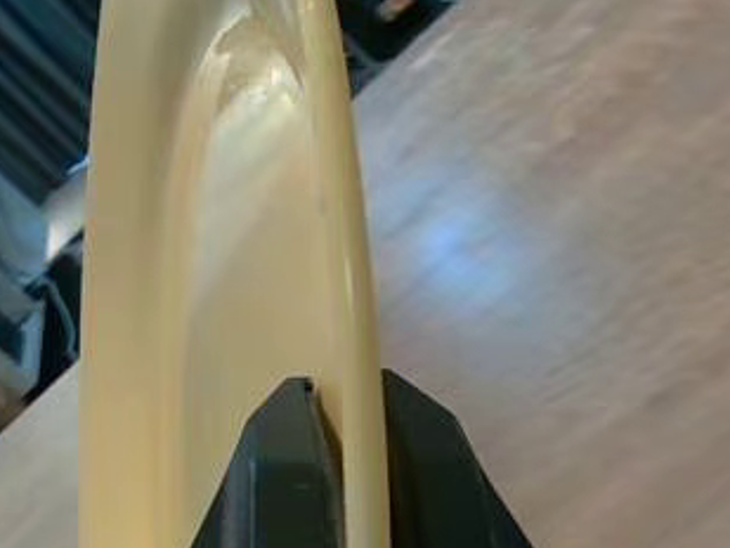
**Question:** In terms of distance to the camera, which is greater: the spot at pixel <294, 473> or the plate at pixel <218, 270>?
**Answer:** plate at pixel <218, 270>

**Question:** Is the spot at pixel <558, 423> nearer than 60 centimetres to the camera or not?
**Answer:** Yes.

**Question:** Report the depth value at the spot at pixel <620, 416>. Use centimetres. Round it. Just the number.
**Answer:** 24

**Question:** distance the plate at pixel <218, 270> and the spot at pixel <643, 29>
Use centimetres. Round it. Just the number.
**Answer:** 25

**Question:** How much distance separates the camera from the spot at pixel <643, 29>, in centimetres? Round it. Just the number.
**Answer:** 37

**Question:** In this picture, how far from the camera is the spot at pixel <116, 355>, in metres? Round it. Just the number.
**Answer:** 0.21

